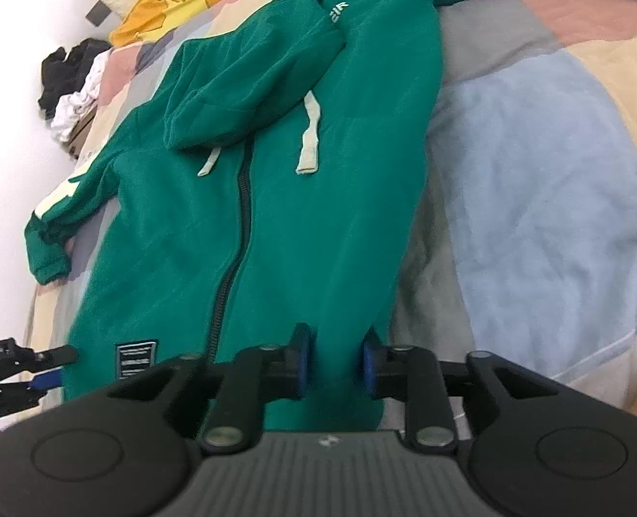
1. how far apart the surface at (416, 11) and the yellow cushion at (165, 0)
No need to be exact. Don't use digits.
one thousand ten millimetres
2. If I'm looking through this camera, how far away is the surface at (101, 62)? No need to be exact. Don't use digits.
one thousand ninety-two millimetres
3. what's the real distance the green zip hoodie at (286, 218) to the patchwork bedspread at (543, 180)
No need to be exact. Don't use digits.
one hundred eighty-nine millimetres
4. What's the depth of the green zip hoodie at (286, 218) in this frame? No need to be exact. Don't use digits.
two hundred seventy-one millimetres
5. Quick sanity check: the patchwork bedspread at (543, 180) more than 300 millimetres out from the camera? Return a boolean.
false
